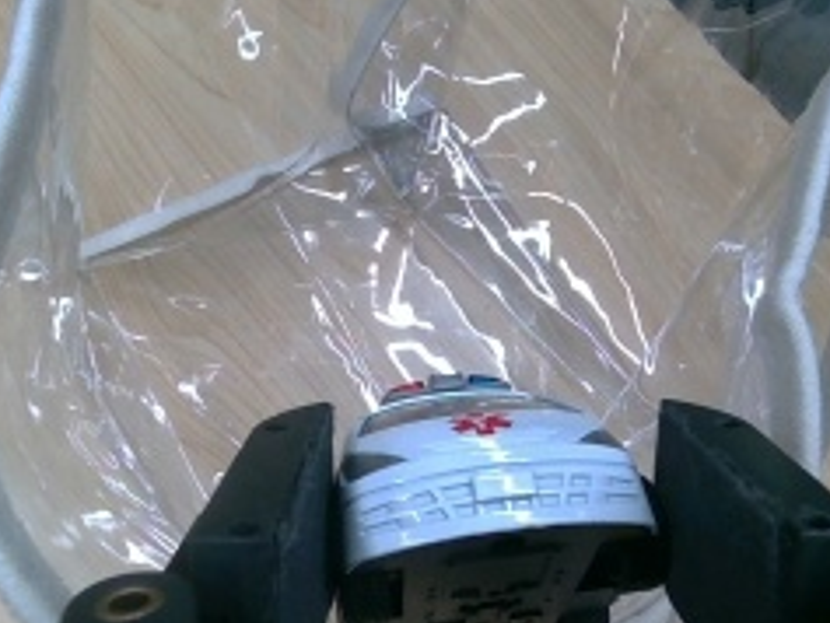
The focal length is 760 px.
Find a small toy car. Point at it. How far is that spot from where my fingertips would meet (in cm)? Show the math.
Where the fingertips would meet: at (493, 449), depth ~ 11.2 cm
Small toy car: at (499, 519), depth ~ 8.4 cm
Forward = object depth - fingertip depth = 8.4 - 11.2 = -2.8 cm
Right of the fingertips ~ -0.2 cm
Down from the fingertips ~ 0.6 cm
Straight-line distance = sqrt(forward**2 + right**2 + down**2) = sqrt((-2.8)**2 + (-0.2)**2 + 0.6**2) = 2.9 cm
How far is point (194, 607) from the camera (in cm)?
6.4
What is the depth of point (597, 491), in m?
0.089
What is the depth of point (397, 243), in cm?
32.7
